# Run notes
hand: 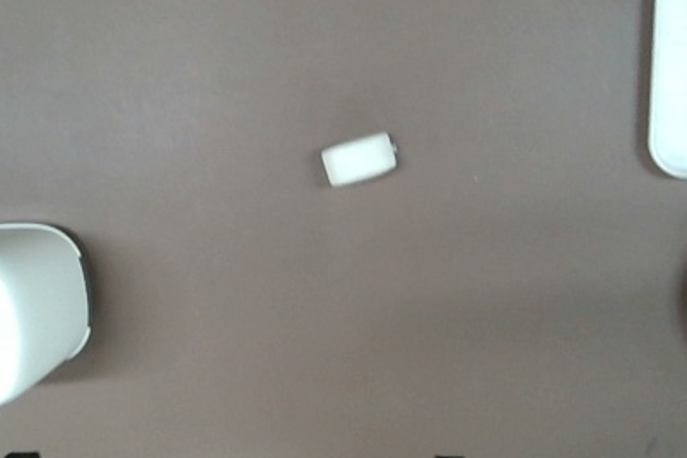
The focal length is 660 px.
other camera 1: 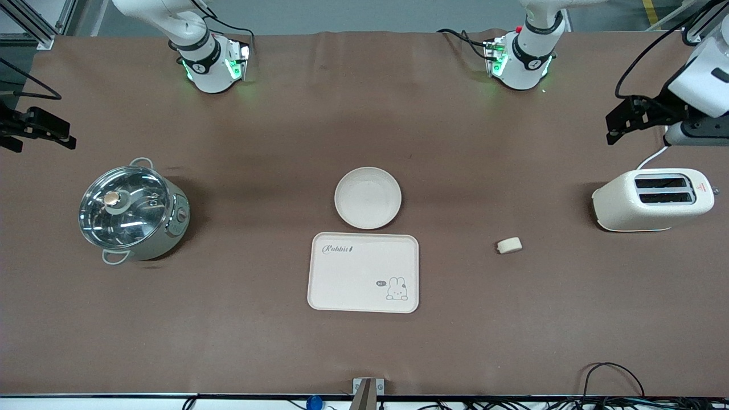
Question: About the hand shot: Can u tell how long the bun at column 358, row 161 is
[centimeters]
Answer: 6.6

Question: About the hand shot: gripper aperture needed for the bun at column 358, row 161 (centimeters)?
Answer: 3.7

